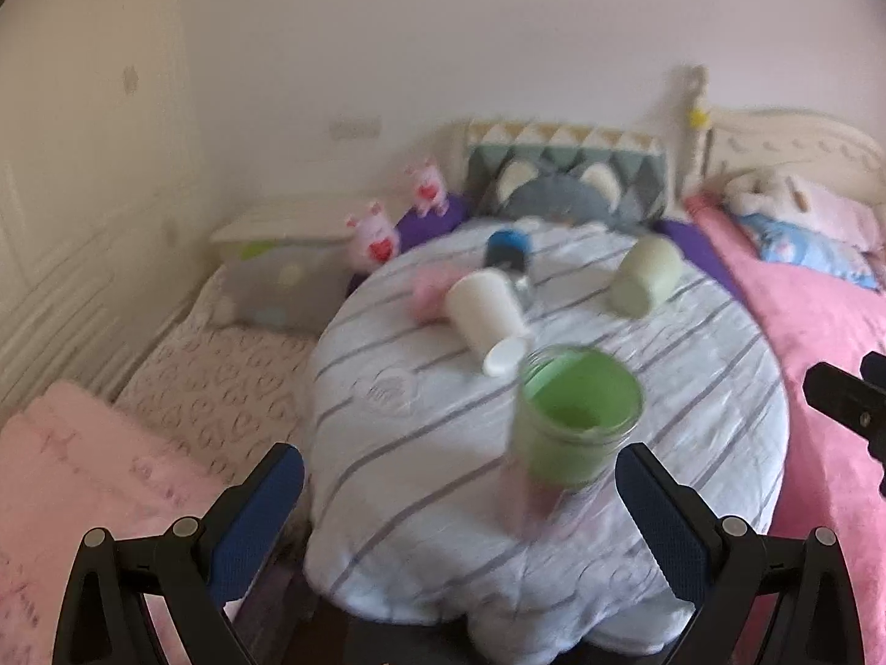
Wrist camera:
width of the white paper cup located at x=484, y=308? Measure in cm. 6 cm
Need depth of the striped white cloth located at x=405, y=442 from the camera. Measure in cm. 30 cm
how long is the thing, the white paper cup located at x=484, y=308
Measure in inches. 4 in
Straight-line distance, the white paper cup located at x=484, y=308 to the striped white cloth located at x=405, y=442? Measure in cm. 14 cm
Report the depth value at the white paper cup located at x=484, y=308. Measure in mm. 348 mm
